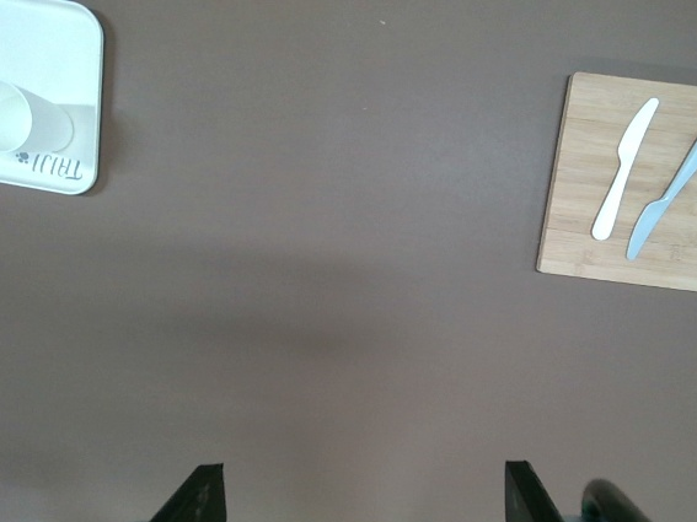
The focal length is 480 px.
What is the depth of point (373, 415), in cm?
65.2
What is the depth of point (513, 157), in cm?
58.4
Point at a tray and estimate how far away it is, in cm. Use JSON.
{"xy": [53, 37], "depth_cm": 55.9}
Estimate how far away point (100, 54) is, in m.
0.561
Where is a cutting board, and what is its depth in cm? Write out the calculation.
Location: (695, 251)
Endpoints: (661, 287), (685, 85)
Size in pixels = sqrt((685 - 661)^2 + (287 - 85)^2) = 203 px
Real size: about 24.2 cm
Depth = focal length * real size / size in pixels = 480 * 24.2 / 203 = 57.2 cm
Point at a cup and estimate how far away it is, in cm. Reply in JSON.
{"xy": [33, 125], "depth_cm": 51.7}
